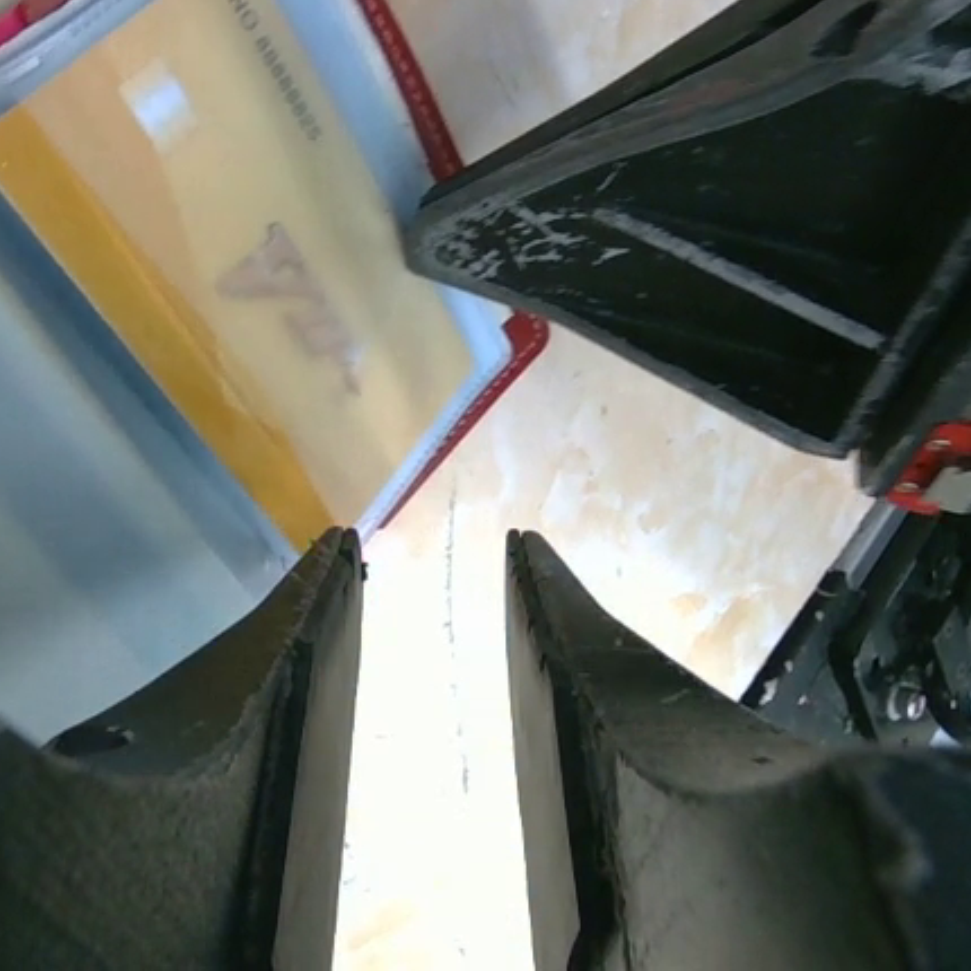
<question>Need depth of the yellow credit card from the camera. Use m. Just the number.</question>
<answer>0.145</answer>
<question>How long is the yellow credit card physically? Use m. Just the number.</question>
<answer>0.085</answer>
